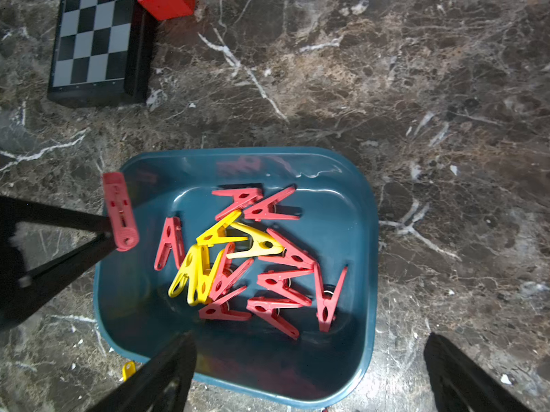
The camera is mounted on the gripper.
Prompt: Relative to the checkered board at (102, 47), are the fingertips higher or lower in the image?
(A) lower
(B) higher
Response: (A) lower

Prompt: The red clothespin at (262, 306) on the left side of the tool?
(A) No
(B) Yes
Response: (B) Yes

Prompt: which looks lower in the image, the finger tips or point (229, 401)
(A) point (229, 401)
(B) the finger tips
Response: (A) point (229, 401)

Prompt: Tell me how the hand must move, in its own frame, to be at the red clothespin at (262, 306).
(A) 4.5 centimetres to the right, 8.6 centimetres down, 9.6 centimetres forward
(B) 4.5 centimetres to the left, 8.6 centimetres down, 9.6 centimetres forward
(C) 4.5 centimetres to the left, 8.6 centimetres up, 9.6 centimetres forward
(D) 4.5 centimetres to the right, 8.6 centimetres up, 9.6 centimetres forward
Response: (B) 4.5 centimetres to the left, 8.6 centimetres down, 9.6 centimetres forward

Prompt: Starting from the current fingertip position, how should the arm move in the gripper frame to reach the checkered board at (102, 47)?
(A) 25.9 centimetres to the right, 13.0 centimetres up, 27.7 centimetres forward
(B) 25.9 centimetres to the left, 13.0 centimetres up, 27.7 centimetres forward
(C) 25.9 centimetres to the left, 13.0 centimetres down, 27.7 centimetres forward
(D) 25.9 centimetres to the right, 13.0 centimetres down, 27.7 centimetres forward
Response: (B) 25.9 centimetres to the left, 13.0 centimetres up, 27.7 centimetres forward

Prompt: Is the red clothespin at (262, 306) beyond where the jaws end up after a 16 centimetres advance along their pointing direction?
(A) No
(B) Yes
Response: (A) No

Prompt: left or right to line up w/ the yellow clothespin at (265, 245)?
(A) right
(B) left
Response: (B) left

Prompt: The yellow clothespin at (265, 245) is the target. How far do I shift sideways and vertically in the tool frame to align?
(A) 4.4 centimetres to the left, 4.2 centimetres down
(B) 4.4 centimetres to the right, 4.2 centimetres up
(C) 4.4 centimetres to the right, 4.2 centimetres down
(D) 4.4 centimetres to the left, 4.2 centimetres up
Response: (A) 4.4 centimetres to the left, 4.2 centimetres down

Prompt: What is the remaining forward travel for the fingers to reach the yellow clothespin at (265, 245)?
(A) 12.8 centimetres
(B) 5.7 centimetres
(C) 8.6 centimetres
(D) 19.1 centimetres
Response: (A) 12.8 centimetres

